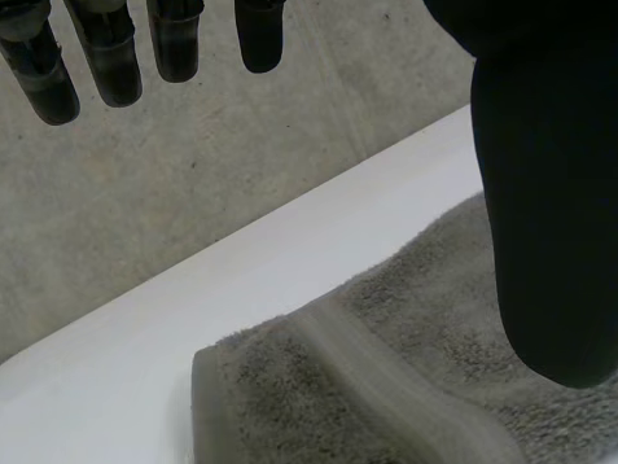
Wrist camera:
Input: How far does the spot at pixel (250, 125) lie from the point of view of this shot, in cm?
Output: Roughly 64.6cm
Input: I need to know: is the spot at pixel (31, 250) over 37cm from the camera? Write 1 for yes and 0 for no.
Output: 1
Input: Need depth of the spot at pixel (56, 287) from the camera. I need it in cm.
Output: Roughly 60.7cm
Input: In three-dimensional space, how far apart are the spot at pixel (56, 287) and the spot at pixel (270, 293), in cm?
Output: Roughly 32.5cm
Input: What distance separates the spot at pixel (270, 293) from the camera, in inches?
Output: Roughly 17.3in
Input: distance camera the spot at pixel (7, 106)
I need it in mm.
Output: Roughly 557mm
